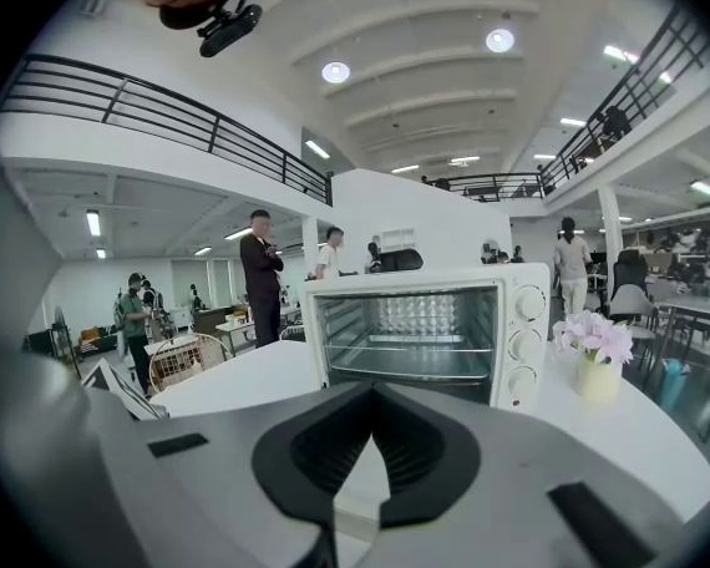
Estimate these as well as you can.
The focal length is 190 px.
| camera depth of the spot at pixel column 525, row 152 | 413.3 centimetres |
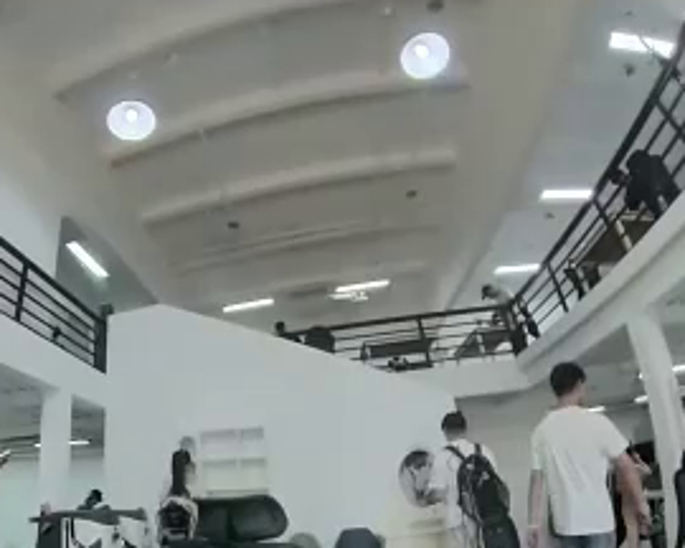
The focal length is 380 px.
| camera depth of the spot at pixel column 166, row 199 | 653.8 centimetres |
